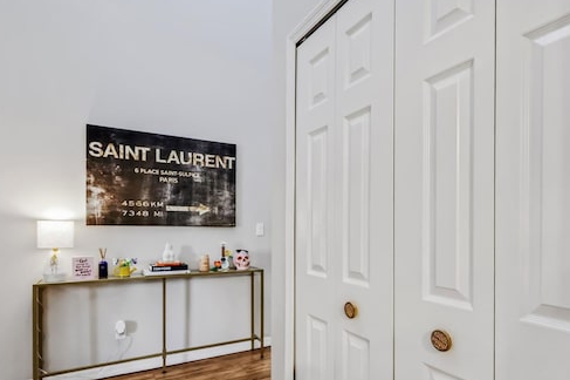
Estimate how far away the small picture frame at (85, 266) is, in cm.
257.0
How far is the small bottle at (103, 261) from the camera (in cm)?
260.9
